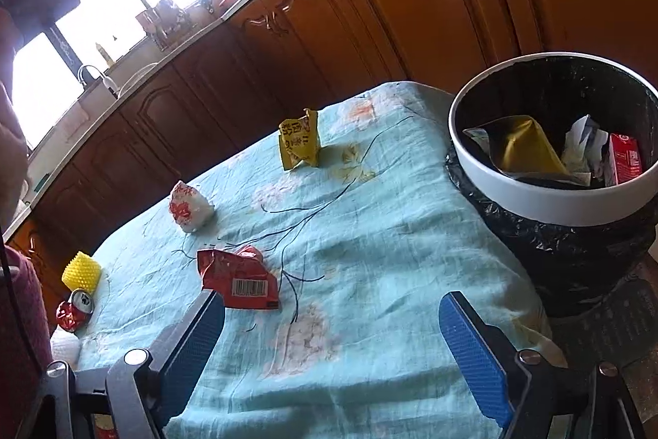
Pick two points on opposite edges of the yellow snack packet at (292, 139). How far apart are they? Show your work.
Actual size ≈ 4.6 cm
Opposite edges: (278, 141), (318, 137)
Apparent size = √((318 - 278)² + (141 - 137)²) = 40 px
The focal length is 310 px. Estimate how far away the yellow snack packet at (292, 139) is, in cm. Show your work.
Depth = focal length × actual size / apparent size = 310 × 4.6 / 40 = 35.6 cm
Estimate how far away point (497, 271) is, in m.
0.166
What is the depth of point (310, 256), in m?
0.254
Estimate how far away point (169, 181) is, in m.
1.507
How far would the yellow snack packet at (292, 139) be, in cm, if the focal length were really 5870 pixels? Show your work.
Depth = focal length × actual size / apparent size = 5870 × 4.6 / 40 = 675.0 cm
